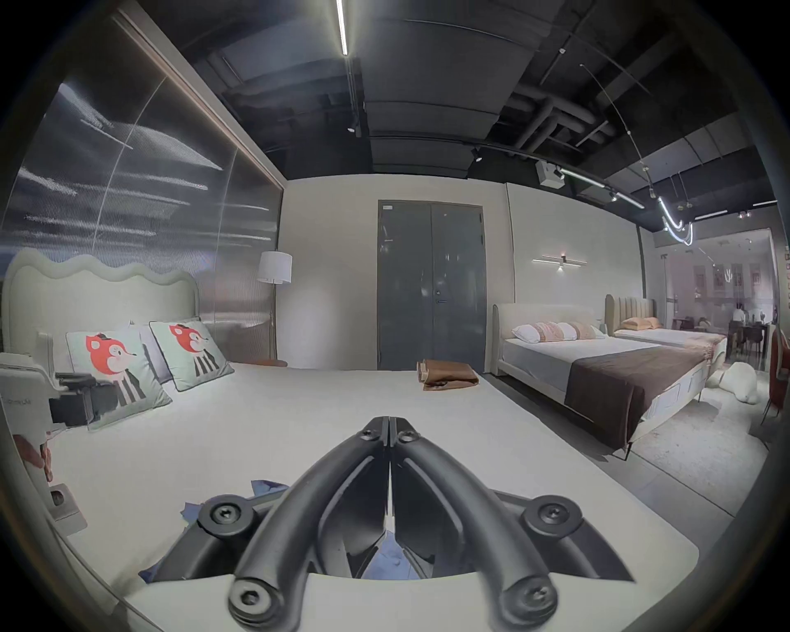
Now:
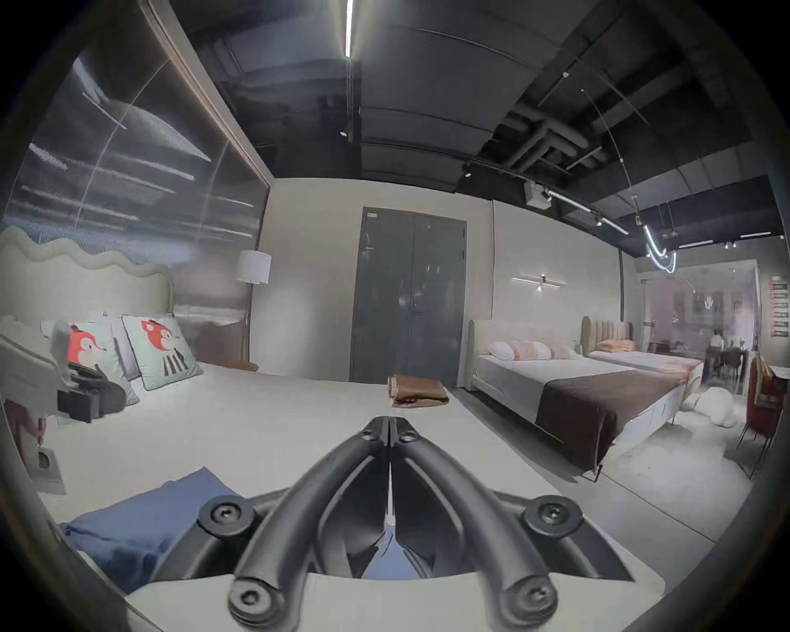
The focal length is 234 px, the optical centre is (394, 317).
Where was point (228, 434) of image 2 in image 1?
[264, 425]
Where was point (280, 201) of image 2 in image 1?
[295, 202]
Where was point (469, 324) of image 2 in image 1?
[493, 309]
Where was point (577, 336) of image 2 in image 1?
[601, 315]
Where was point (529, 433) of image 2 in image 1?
[558, 413]
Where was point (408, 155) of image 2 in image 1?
[417, 145]
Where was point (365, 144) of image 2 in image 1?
[374, 138]
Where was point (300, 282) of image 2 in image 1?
[322, 279]
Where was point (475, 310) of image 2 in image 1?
[498, 294]
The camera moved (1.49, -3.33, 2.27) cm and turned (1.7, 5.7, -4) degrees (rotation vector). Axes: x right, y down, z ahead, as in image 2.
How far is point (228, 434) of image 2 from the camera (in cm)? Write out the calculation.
In image 1: (264, 425)
Lens distortion: too large to triangulate
Depth: about 55.2 cm
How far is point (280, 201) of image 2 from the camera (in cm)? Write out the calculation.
In image 1: (295, 202)
Lens distortion: too large to triangulate
Depth: about 276.3 cm
